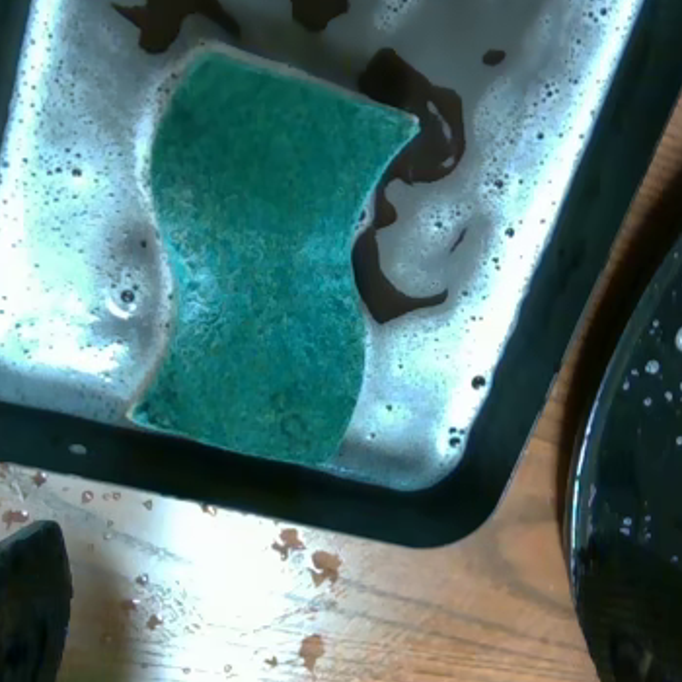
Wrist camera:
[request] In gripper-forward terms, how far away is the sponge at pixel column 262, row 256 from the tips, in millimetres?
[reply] 106 mm in the pointing direction.
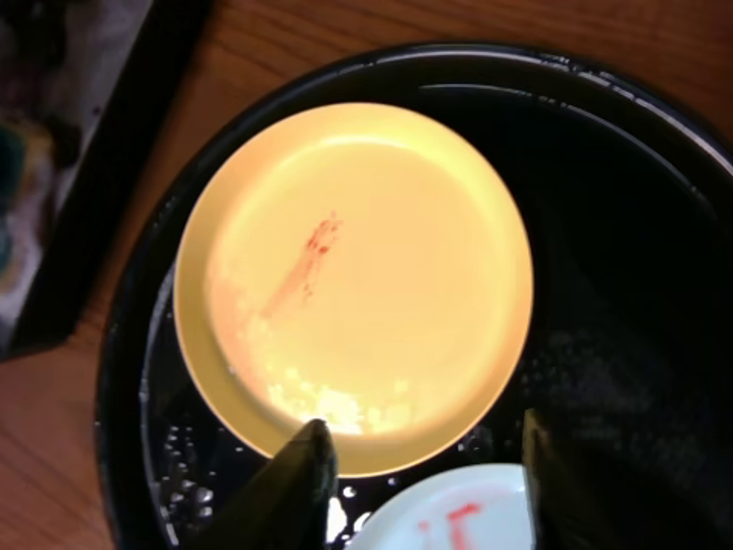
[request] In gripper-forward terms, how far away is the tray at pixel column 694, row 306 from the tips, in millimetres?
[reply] 127 mm in the pointing direction.
